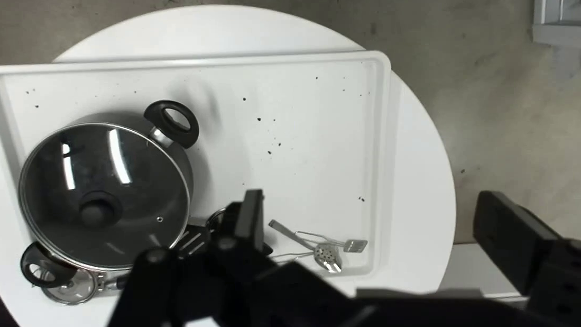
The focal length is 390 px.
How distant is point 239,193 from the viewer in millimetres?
727

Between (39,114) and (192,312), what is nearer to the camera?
(192,312)

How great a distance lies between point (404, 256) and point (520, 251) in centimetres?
64.3

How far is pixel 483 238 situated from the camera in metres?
0.154

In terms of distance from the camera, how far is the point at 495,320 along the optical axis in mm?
89

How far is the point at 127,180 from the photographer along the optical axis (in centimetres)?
62.5

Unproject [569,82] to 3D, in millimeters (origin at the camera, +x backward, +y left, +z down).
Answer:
(-1330, -964, -279)

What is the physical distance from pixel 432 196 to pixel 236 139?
36.8cm

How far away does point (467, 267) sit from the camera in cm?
141.3

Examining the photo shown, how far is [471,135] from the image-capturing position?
54.11 inches

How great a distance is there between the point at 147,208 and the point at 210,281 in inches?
22.65

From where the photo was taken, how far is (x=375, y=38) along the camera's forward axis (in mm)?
1258

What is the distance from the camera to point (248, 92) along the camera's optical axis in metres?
0.671

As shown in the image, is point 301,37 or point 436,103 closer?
point 301,37

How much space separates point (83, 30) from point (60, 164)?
878 mm

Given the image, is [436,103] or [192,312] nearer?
[192,312]

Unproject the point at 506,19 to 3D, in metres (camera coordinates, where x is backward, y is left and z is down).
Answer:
(-1.253, -0.705, -0.468)

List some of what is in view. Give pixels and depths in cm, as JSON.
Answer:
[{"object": "white rectangular tray", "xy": [310, 128], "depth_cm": 69.0}]
